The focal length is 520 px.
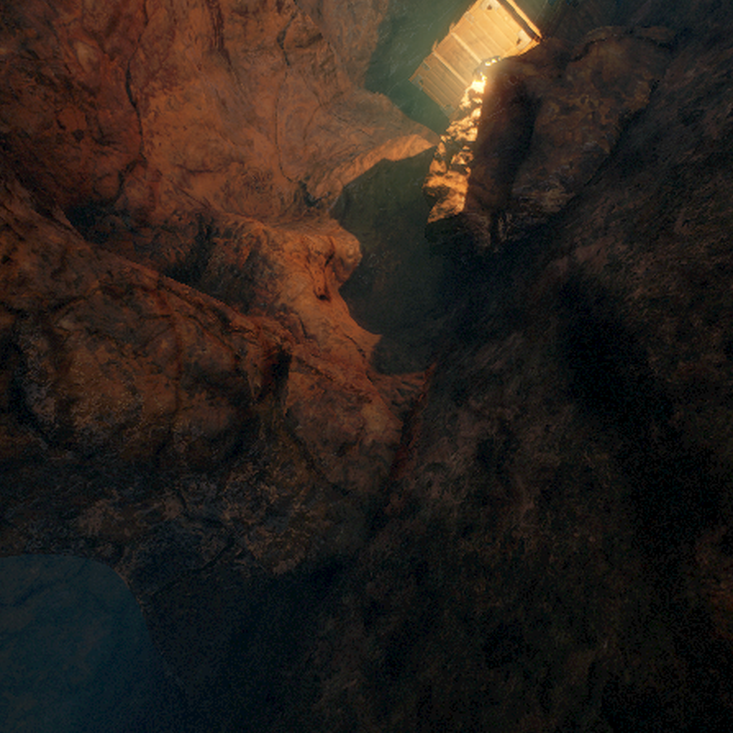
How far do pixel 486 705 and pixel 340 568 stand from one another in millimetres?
2018

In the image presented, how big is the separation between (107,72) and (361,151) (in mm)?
4134

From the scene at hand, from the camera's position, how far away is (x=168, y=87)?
6.36m

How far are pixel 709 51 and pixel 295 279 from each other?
479 centimetres

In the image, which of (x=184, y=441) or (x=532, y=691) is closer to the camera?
(x=532, y=691)

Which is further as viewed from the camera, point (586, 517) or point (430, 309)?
point (430, 309)

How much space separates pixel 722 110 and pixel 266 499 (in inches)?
207

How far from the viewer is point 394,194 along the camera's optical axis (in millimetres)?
7913

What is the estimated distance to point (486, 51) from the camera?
6961 mm

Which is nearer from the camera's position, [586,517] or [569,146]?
[586,517]

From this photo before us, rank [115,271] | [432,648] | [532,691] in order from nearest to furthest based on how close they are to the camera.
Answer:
[532,691] → [432,648] → [115,271]

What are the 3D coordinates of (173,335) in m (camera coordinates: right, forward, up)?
(-1.64, 4.69, 0.28)

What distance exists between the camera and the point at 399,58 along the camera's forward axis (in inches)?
373

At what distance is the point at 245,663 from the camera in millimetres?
5331

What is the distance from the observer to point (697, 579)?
7.48 feet

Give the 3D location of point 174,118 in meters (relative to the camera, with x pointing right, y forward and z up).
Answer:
(-2.29, 6.48, 3.02)

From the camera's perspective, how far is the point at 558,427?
11.9 feet

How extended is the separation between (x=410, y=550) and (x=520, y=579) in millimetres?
1150

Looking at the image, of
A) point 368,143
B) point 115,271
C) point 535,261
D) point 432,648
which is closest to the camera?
point 432,648

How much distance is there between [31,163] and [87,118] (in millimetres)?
717

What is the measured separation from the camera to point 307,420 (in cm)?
498

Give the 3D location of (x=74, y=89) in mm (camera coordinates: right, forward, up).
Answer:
(-2636, 4954, 2542)

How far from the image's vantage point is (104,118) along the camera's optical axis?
5.46m
